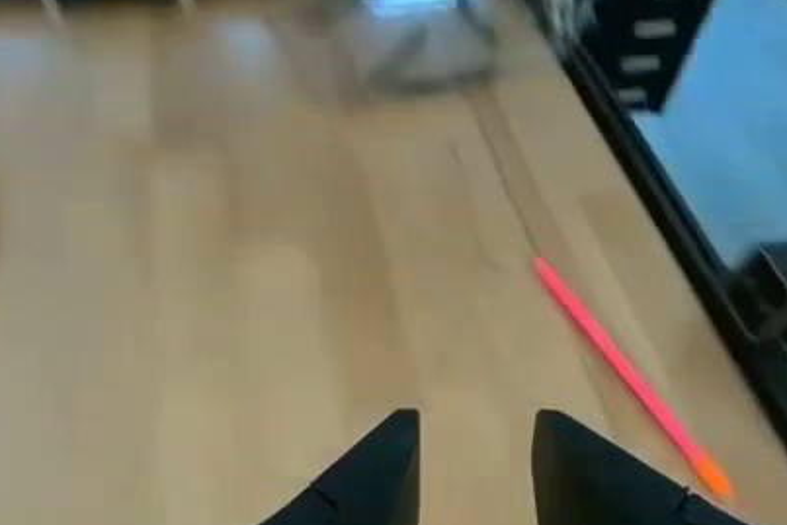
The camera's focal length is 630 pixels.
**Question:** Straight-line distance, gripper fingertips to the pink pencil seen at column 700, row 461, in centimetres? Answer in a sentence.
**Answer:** The pink pencil seen at column 700, row 461 is located 27.3 cm from the end effector's fingertips.

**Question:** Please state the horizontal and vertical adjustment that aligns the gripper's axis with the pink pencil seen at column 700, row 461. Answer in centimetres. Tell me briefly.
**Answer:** The gripper should go 13.9 cm right and 12.5 cm down.

